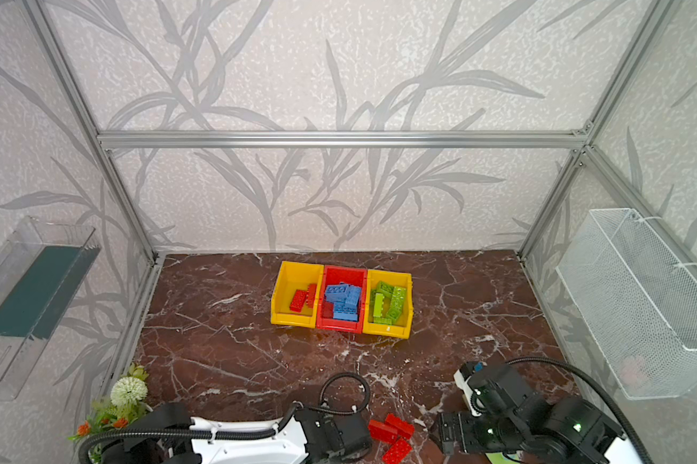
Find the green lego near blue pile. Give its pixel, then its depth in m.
(398, 298), 1.090 m
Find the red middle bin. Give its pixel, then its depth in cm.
(334, 274), 107.6 cm
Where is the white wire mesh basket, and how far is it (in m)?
(654, 328), 0.650 m
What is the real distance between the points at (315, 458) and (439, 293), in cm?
69.8
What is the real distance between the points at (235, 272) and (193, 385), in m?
0.37
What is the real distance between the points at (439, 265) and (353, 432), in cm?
70.7
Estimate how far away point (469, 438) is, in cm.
62.6
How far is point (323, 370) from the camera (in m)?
0.97
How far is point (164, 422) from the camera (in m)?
0.46
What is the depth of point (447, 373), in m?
0.98
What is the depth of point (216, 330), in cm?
105.1
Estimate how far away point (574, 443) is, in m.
0.46
